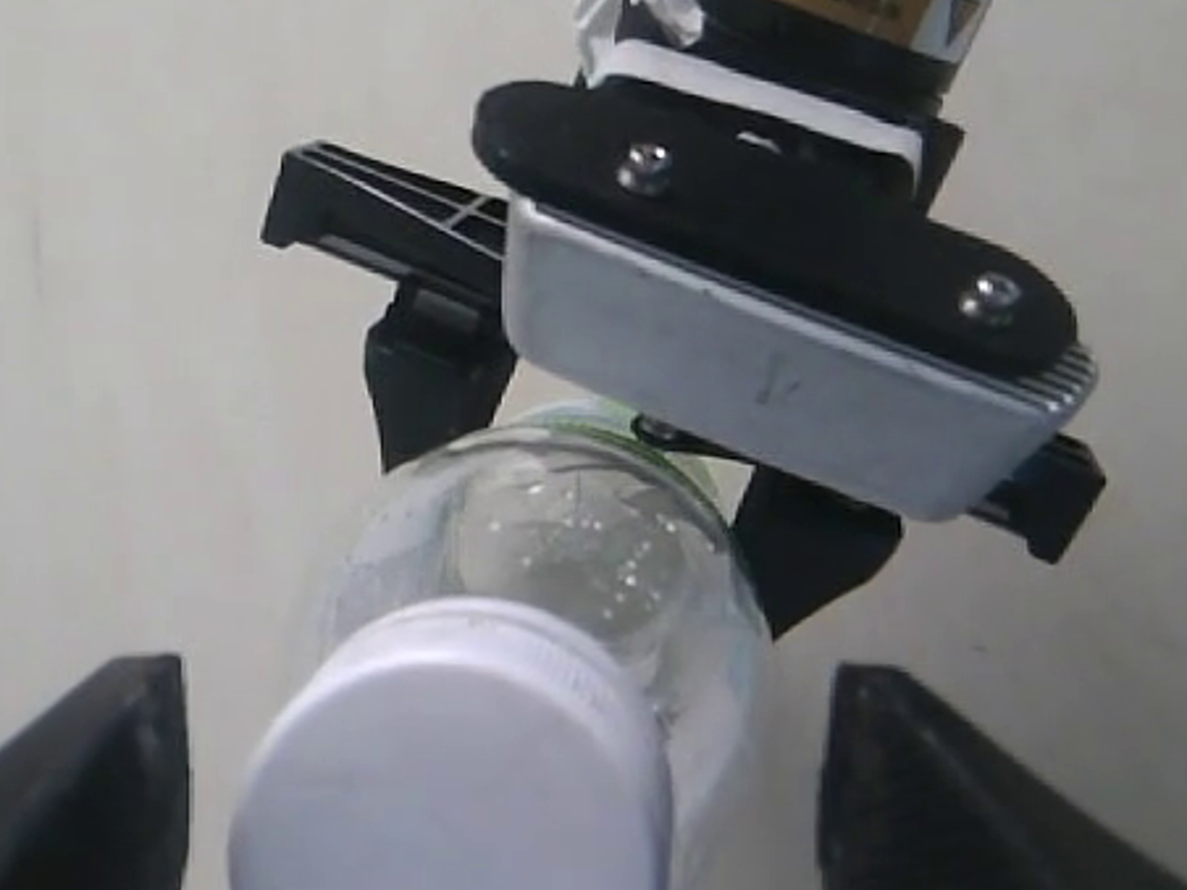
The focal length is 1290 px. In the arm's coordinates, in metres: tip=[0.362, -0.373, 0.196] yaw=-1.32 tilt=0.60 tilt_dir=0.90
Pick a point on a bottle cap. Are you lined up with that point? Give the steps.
Bottle cap: pixel (453, 833)
Spot straight below the gripper: (522, 756)
Gap right in the picture ≈ -0.002 m
Gap up in the picture ≈ -0.006 m
Picture right, in the arm's axes = (cos(yaw), sin(yaw)) = (cos(-1.32), sin(-1.32)) = (0.248, -0.969)
Picture up, in the arm's axes = (-sin(yaw), cos(yaw)) = (0.969, 0.248)
Move = gap right × picture right + gap up × picture up = -0.002 × (0.248, -0.969) + (-0.006) × (0.969, 0.248) = (-0.006, 0.000) m
Goal = tip + move = (0.362, -0.373) + (-0.006, 0.000) = (0.356, -0.373) m
Distance to move = √((-0.006)² + 0.000²) = 0.006 m
Lined up (within 0.02 m)? 0.006 < 0.02, so yes
